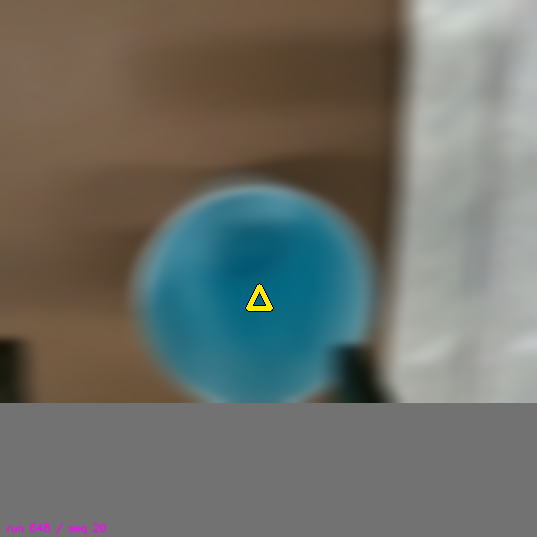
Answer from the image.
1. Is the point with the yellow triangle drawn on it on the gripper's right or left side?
right
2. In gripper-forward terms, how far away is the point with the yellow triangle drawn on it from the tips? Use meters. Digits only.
0.077
